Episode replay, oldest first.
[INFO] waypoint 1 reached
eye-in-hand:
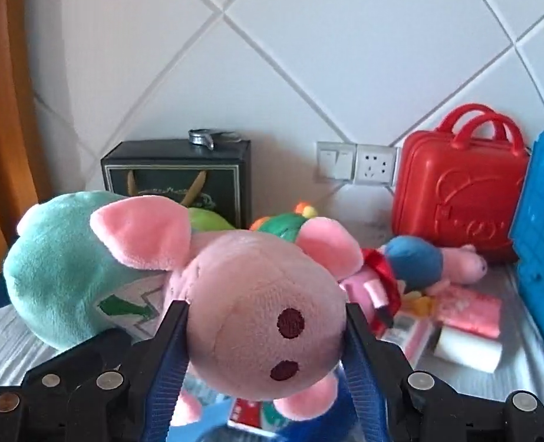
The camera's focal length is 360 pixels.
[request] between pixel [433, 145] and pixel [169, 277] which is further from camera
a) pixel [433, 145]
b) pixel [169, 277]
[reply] a
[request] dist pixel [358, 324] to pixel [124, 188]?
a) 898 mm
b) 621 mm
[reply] b
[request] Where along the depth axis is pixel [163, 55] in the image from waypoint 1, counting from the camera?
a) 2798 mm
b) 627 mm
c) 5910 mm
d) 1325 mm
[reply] b
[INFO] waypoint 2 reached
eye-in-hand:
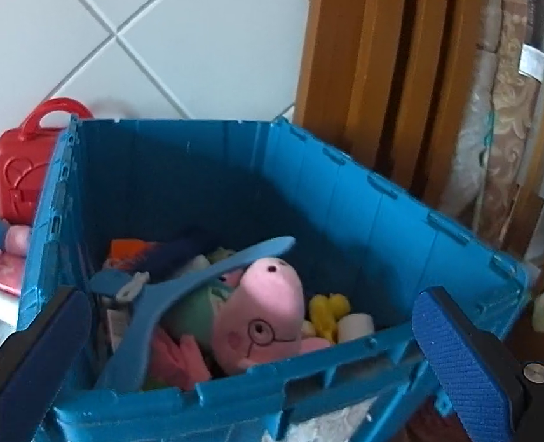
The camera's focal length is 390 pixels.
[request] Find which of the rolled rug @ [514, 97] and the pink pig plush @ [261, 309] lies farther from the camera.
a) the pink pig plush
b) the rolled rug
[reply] b
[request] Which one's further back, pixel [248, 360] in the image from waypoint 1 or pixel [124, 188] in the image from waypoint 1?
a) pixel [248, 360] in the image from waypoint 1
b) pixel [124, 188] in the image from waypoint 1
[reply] b
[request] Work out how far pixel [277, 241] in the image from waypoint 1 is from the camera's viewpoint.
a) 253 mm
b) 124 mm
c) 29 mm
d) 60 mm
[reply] b
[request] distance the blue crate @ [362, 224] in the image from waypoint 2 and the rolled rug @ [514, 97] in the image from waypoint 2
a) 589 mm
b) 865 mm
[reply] b
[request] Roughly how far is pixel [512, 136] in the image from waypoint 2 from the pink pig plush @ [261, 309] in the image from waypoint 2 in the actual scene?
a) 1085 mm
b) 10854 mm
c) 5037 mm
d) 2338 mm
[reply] a
